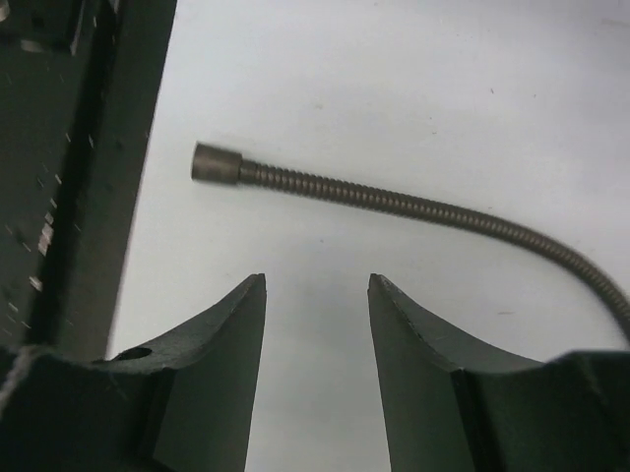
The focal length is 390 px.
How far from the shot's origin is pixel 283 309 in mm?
228

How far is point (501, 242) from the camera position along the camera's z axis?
256 millimetres

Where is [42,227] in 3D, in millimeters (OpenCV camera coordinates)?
(-153, -6, 211)

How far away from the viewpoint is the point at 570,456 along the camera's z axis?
0.114 ft

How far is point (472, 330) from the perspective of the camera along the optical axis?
0.806 feet

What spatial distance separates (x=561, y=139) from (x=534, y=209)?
0.192 feet

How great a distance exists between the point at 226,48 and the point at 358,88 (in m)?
0.087

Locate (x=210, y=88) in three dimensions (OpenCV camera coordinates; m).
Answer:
(-0.067, -0.092, 0.236)

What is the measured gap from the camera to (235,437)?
9.7 cm

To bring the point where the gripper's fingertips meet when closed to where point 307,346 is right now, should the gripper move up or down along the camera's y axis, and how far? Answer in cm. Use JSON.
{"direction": "down", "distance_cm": 4.7}

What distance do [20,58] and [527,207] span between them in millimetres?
326

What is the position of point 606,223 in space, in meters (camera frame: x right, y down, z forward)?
(0.205, -0.011, 0.271)

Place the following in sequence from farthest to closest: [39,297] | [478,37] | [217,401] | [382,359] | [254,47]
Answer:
[478,37] → [254,47] → [39,297] → [382,359] → [217,401]

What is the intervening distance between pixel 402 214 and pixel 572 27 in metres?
0.204

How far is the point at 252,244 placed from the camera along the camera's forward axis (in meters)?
0.229

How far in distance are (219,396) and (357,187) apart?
0.170m

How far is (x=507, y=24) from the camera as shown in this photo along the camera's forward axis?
0.276 m

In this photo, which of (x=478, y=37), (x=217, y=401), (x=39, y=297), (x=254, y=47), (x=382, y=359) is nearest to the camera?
(x=217, y=401)

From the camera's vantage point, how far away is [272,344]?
0.737 feet

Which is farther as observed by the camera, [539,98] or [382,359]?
[539,98]

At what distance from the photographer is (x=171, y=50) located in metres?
0.234

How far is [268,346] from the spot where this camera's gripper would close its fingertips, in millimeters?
92

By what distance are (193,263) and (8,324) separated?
0.100 m

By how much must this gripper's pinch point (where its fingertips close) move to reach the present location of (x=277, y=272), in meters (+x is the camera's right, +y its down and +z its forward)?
(-0.024, 0.003, 0.080)

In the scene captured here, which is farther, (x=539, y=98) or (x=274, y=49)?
(x=539, y=98)

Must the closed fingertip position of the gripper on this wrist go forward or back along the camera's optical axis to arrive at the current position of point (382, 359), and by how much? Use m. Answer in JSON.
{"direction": "back", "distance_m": 0.032}

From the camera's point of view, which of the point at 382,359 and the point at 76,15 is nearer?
the point at 382,359
